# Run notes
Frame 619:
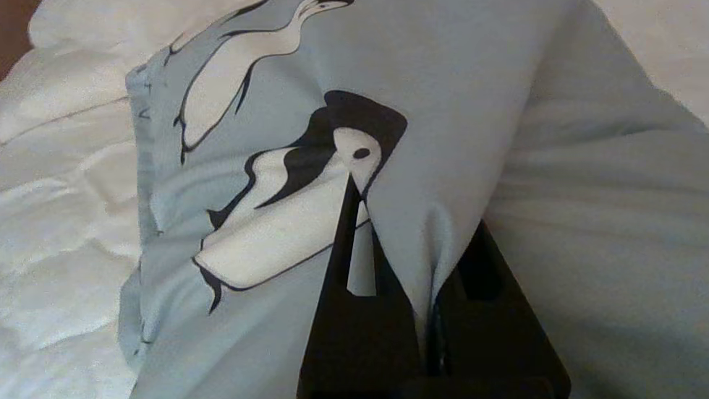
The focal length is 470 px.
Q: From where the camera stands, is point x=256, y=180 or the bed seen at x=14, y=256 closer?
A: Point x=256, y=180.
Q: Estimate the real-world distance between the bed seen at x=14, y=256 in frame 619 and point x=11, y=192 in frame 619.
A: 22.3 cm.
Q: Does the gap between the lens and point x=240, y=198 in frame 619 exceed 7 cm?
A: Yes.
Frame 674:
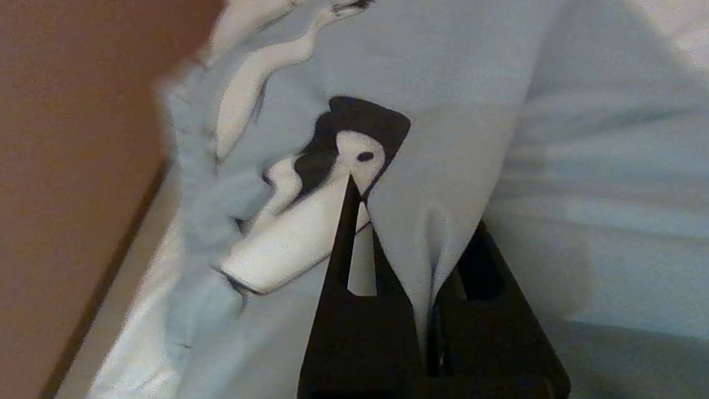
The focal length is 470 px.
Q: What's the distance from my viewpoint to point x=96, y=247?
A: 147.3 cm.
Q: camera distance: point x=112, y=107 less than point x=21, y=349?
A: No.
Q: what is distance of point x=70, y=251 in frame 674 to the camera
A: 139.8 cm.
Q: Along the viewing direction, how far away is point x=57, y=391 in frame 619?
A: 66.8 cm.
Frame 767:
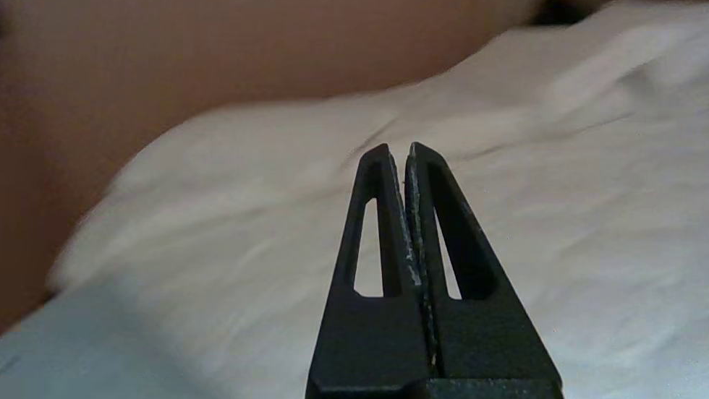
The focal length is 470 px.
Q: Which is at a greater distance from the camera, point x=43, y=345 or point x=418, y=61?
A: Point x=418, y=61.
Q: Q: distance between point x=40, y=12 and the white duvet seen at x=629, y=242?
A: 244.5 cm.
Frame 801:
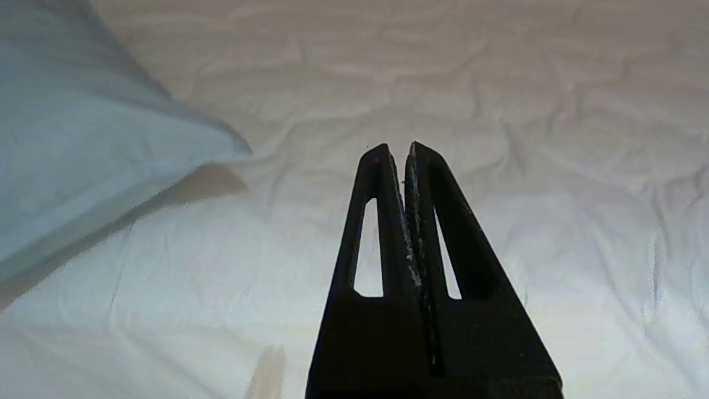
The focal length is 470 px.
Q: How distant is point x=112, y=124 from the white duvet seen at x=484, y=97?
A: 51.1 cm.
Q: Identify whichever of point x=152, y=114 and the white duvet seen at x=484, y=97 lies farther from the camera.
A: The white duvet seen at x=484, y=97.
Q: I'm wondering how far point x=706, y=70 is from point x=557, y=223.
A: 58.8 cm.
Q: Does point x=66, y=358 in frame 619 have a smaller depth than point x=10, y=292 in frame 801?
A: No.
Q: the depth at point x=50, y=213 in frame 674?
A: 133.6 cm.
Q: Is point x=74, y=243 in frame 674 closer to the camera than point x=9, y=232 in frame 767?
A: Yes.
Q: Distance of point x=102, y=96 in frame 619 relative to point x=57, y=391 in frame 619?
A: 69.4 cm.
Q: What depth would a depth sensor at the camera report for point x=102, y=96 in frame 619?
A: 110.5 cm.
